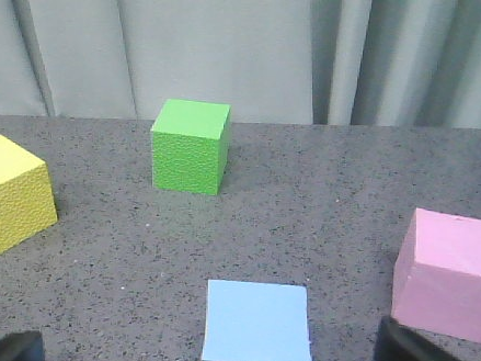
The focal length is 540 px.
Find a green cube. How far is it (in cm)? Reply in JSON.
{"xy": [190, 128], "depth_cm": 46.4}
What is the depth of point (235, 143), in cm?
56.4
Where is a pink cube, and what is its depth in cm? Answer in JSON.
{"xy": [455, 271], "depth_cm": 34.0}
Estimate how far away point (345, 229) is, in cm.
46.1
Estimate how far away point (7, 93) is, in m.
0.58
